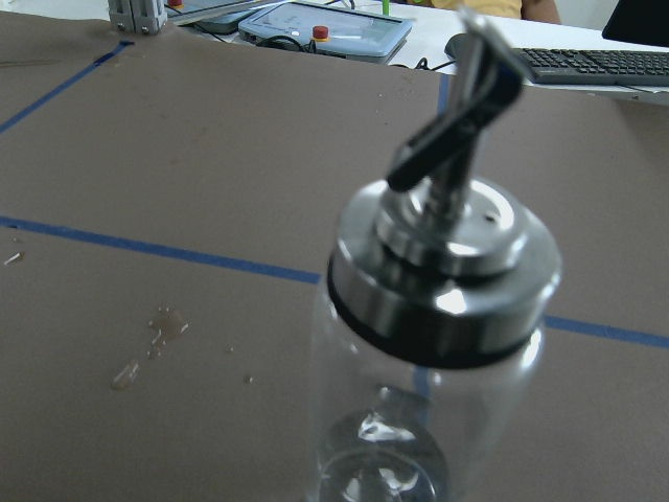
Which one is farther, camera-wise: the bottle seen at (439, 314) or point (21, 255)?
Point (21, 255)
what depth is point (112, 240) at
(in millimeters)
341 millimeters
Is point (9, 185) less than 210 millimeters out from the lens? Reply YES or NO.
NO
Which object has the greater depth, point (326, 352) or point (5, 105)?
Point (5, 105)
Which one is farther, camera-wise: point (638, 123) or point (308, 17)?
Point (308, 17)
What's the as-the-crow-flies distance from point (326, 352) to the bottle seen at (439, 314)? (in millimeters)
66 millimeters
